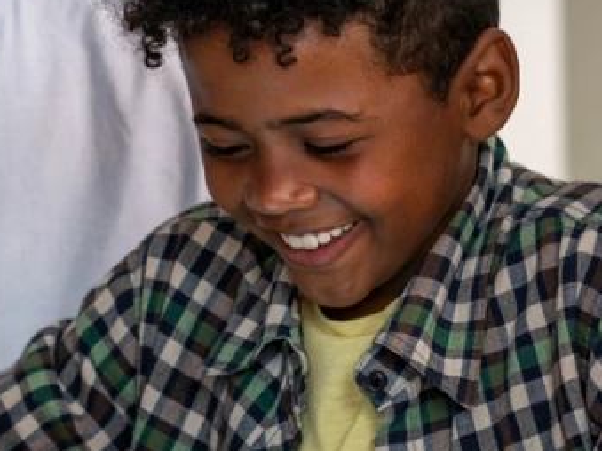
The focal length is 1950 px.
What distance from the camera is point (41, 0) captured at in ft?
5.79

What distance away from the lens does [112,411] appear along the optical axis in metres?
1.35

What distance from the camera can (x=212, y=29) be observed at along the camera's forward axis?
1.23 m

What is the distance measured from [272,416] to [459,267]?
6.1 inches

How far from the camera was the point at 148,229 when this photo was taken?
1.72 metres

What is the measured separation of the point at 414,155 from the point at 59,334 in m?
0.31

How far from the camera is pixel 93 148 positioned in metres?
1.73

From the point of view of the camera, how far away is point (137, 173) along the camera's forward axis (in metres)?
1.71

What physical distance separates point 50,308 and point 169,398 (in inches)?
15.2

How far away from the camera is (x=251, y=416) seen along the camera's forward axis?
4.21 ft

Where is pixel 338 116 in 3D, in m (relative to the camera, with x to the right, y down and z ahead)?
(0.02, -0.07, 1.21)

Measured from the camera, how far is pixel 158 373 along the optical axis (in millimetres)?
1338

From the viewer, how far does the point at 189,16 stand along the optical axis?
4.08 ft

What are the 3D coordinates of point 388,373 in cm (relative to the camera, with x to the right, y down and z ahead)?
(5, 9, 124)

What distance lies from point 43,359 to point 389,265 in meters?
0.27

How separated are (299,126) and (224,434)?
0.22m

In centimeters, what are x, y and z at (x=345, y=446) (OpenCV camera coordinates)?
(3, 14, 125)
